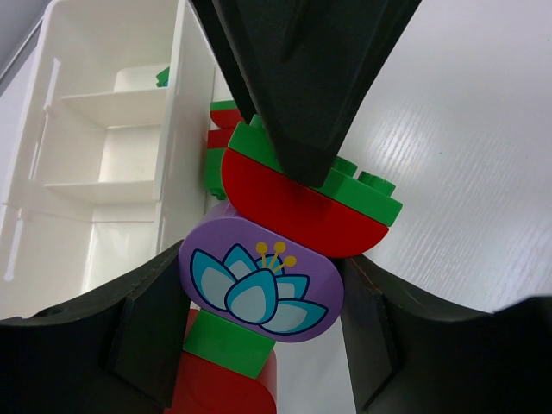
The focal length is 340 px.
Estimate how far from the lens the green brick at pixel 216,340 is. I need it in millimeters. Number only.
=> 130
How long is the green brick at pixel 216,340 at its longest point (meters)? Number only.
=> 0.03
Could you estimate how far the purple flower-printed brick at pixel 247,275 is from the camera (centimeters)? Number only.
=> 12
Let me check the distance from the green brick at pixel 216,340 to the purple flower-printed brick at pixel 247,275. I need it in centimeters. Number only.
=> 3
